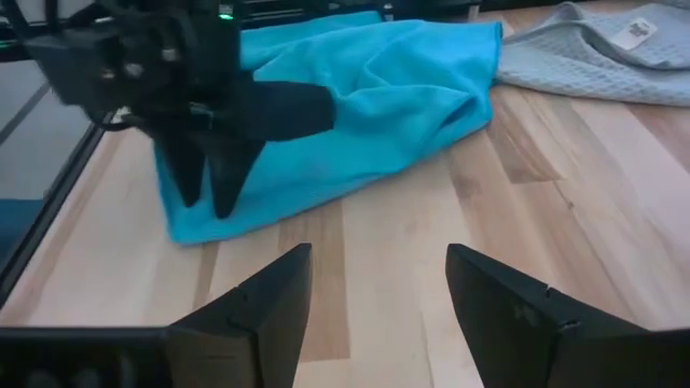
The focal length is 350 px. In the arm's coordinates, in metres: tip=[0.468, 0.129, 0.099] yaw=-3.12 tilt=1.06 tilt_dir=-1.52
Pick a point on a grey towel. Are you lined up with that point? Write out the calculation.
Grey towel: pixel (604, 54)
Going straight down, the gripper lands at: (377, 360)
Error right in the picture ≈ 0.246 m
Error up in the picture ≈ 0.283 m
Picture right, in the arm's axes = (cos(yaw), sin(yaw)) = (cos(-3.12), sin(-3.12)) = (-1.000, -0.022)
Picture up, in the arm's axes = (-sin(yaw), cos(yaw)) = (0.022, -1.000)
Move = error right * picture right + error up * picture up = 0.246 * (-1.000, -0.022) + 0.283 * (0.022, -1.000) = (-0.240, -0.288) m
New position = tip + move = (0.468, 0.129) + (-0.240, -0.288) = (0.228, -0.159) m
Length of the move = sqrt((-0.240)^2 + (-0.288)^2) = 0.375 m
Lined up (within 0.02 m)? 0.375 >= 0.02, so no
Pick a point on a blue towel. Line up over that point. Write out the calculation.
Blue towel: pixel (356, 97)
Going straight down, the gripper lands at: (377, 360)
Error right in the picture ≈ -0.007 m
Error up in the picture ≈ 0.183 m
Picture right, in the arm's axes = (cos(yaw), sin(yaw)) = (cos(-3.12), sin(-3.12)) = (-1.000, -0.022)
Picture up, in the arm's axes = (-sin(yaw), cos(yaw)) = (0.022, -1.000)
Move = error right * picture right + error up * picture up = -0.007 * (-1.000, -0.022) + 0.183 * (0.022, -1.000) = (0.011, -0.183) m
New position = tip + move = (0.468, 0.129) + (0.011, -0.183) = (0.479, -0.054) m
Length of the move = sqrt(0.011^2 + (-0.183)^2) = 0.183 m
Lined up to begin with (within 0.02 m)? 0.183 >= 0.02, so no
